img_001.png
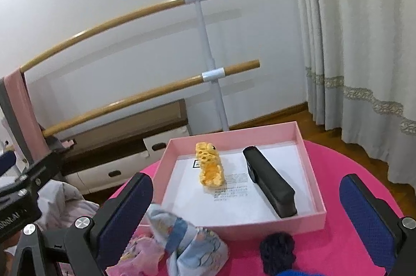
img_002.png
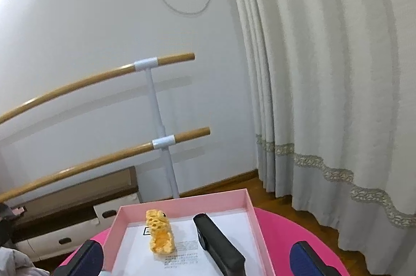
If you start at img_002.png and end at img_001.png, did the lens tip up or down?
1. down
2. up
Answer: 1. down
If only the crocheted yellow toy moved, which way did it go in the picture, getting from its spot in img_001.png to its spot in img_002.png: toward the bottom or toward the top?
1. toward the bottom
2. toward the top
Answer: 1. toward the bottom
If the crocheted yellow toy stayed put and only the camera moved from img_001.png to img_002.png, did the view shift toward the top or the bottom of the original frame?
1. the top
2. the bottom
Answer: 1. the top
